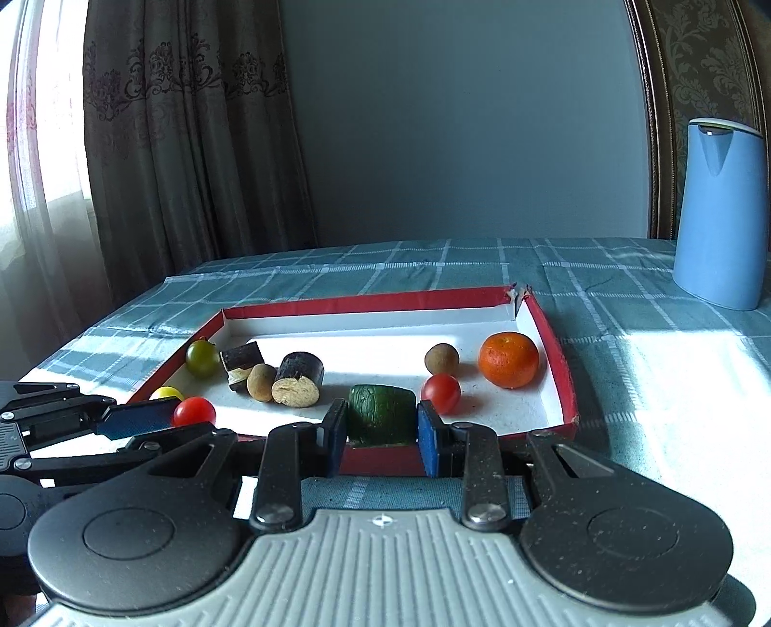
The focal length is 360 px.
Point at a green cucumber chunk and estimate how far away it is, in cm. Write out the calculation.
Position in the image: (379, 412)
Opposite edges: (382, 385), (382, 445)
Apparent size = 445 - 385 = 60 px
Real size ~ 2.3 cm
Depth = focal length * real size / apparent size = 360 * 2.3 / 60 = 13.8 cm
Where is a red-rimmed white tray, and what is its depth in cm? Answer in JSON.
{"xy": [367, 301], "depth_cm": 35.1}
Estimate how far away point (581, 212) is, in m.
0.918
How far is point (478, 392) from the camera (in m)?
0.250
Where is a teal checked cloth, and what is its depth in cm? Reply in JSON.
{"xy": [626, 366], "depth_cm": 23.7}
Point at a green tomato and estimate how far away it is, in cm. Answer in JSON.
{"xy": [202, 357], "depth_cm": 30.0}
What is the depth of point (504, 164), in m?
0.977
